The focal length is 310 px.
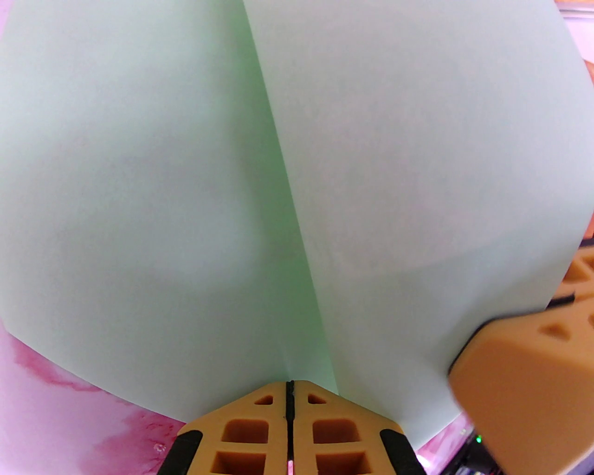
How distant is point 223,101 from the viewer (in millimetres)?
73

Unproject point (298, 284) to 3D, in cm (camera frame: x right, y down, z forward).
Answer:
(0.3, 1.3, 9.3)

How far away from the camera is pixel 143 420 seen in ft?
0.217

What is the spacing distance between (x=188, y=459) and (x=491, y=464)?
0.489 m

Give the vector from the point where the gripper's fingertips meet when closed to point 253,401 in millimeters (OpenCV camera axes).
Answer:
(-4, -2, -17)

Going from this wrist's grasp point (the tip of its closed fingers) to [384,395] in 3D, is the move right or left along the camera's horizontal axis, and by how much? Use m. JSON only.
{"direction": "right", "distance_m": 0.027}

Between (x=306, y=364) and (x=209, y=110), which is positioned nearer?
(x=209, y=110)

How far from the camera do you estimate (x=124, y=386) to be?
0.207 feet

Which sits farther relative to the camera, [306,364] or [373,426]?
[306,364]

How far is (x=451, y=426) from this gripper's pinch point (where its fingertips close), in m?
0.270

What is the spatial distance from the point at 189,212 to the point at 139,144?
2.0cm

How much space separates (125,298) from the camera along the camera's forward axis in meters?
0.063

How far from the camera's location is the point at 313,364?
101 mm

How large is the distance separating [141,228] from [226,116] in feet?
0.113

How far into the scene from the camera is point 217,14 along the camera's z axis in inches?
2.65

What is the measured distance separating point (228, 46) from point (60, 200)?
0.057m

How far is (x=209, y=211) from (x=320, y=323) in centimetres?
5.2

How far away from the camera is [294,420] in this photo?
0.068m

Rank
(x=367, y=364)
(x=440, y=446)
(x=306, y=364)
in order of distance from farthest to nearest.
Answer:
(x=440, y=446) > (x=306, y=364) > (x=367, y=364)

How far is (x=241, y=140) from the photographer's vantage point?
77 millimetres

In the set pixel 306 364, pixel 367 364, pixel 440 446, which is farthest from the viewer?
pixel 440 446

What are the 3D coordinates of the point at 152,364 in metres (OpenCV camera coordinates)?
(-0.034, 0.031, 0.068)

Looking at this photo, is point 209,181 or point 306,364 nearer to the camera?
point 209,181

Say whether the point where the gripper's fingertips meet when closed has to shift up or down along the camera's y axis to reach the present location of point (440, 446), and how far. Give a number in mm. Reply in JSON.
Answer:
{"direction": "down", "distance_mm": 164}

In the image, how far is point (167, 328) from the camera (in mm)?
70

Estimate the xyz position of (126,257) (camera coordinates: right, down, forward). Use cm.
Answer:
(-3.6, 0.4, 6.3)

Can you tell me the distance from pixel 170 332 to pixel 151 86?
59 millimetres
